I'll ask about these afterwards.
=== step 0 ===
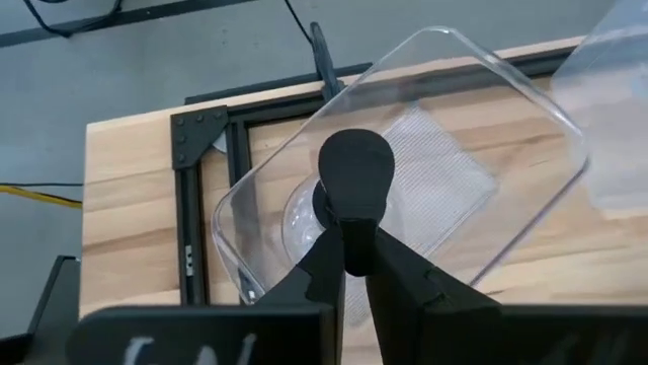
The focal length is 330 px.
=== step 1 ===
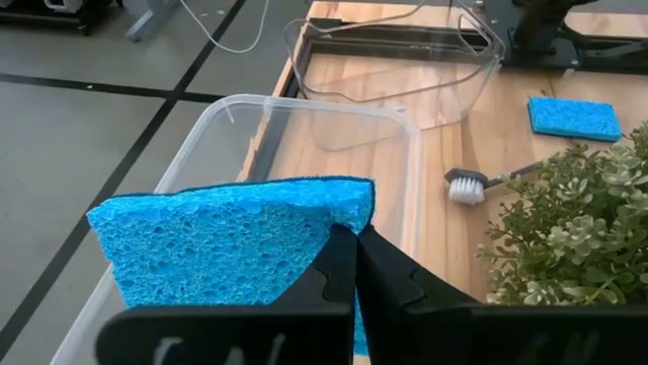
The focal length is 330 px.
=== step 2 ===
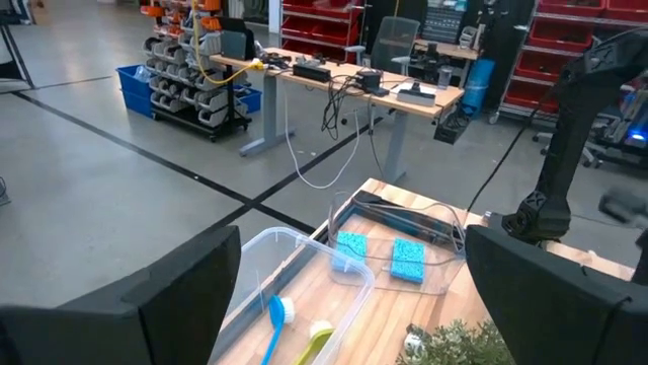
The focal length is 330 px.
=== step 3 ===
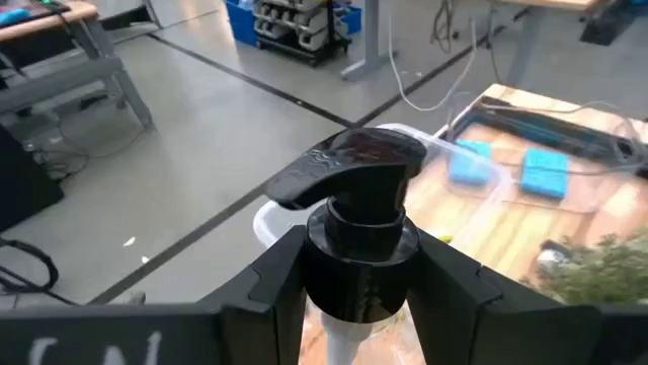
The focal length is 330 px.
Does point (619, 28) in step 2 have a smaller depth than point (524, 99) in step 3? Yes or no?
No
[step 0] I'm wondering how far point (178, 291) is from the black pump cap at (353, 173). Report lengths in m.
0.285
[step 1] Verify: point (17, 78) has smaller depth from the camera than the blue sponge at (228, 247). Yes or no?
No
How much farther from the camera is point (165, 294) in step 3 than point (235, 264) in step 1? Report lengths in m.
1.297
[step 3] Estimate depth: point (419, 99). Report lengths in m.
2.425
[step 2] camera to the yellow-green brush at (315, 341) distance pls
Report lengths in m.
0.486
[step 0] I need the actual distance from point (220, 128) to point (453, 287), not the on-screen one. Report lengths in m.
0.308
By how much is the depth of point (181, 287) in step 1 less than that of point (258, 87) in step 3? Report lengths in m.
2.643
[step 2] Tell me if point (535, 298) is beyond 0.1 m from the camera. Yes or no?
No
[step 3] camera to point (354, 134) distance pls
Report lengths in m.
0.087
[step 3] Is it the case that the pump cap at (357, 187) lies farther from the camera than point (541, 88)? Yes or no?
No
